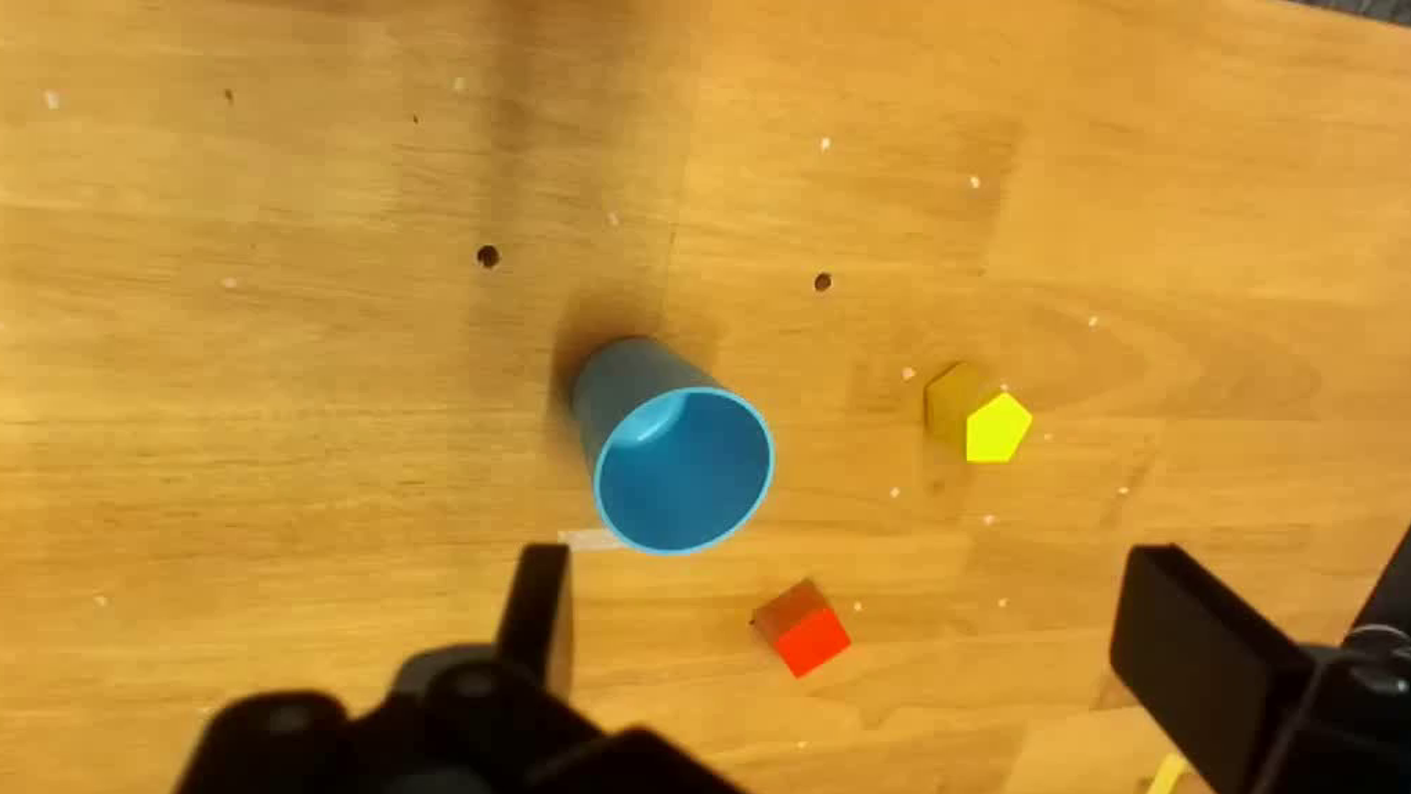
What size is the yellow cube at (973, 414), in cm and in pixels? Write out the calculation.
True size: about 5.5 cm
Edge pixels: (931, 382), (1017, 447)
Apparent size = sqrt((1017 - 931)^2 + (447 - 382)^2) = 108 px
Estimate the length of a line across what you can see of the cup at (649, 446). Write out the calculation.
True size: about 9.7 cm
Edge pixels: (572, 395), (751, 515)
Apparent size = sqrt((751 - 572)^2 + (515 - 395)^2) = 216 px
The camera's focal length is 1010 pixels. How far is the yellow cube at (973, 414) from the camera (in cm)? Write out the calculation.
Depth = focal length * true size / apparent size = 1010 * 5.5 / 108 = 51.4 cm
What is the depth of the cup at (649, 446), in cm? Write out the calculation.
Depth = focal length * true size / apparent size = 1010 * 9.7 / 216 = 45.4 cm
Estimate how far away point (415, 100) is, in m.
0.394
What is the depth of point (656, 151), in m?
0.430
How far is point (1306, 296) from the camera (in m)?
0.581
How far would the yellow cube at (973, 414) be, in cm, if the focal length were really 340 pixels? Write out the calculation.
Depth = focal length * true size / apparent size = 340 * 5.5 / 108 = 17.3 cm
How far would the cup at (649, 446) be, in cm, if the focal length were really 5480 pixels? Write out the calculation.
Depth = focal length * true size / apparent size = 5480 * 9.7 / 216 = 246.1 cm
